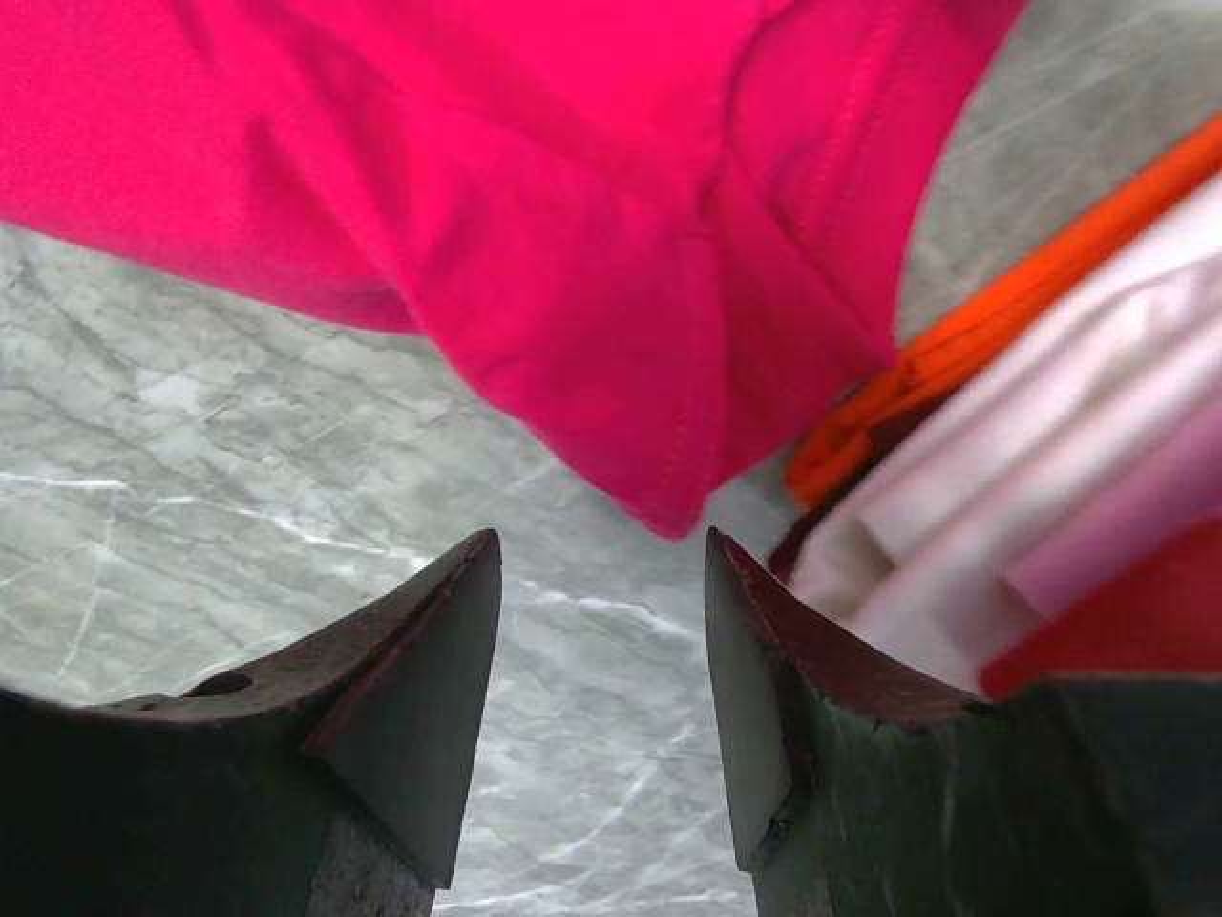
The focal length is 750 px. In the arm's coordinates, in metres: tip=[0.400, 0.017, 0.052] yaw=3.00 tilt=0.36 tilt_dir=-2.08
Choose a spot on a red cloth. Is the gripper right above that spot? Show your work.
Red cloth: pixel (638, 209)
Spot straight below the gripper: (584, 448)
Gap right in the image ≈ 0.009 m
Gap up in the image ≈ 0.063 m
Image right, in the arm's axes = (cos(yaw), sin(yaw)) = (cos(3.00), sin(3.00)) = (-0.990, 0.141)
Image up, in the arm's axes = (-sin(yaw), cos(yaw)) = (-0.141, -0.990)
Move = gap right · image right + gap up · image up = 0.009 · (-0.990, 0.141) + 0.063 · (-0.141, -0.990) = (-0.018, -0.061) m
New position = tip + move = (0.400, 0.017) + (-0.018, -0.061) = (0.382, -0.044) m
Length of the move = √((-0.018)² + (-0.061)²) = 0.064 m
Lined up (within 0.02 m)? 0.064 ≥ 0.02, so no
